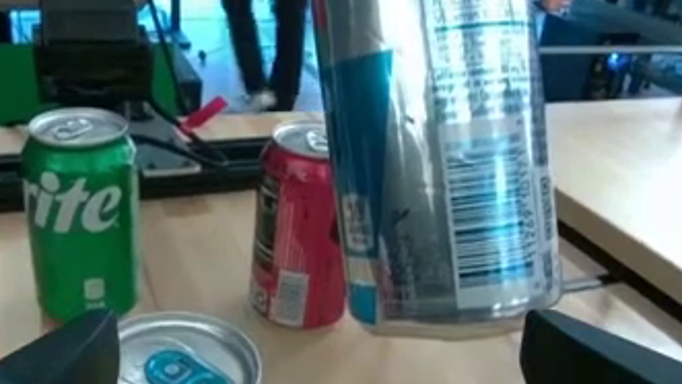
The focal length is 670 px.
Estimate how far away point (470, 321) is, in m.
0.15
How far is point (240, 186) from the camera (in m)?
0.60
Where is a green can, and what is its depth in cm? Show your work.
Position in the image: (79, 153)
Endpoints: (28, 218), (137, 208)
Apparent size = sqrt((137 - 28)**2 + (218 - 208)**2) = 109 px
Actual size ~ 6.0 cm
Depth = focal length * actual size / apparent size = 670 * 6.0 / 109 = 36.9 cm
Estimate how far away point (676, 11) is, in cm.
349.5
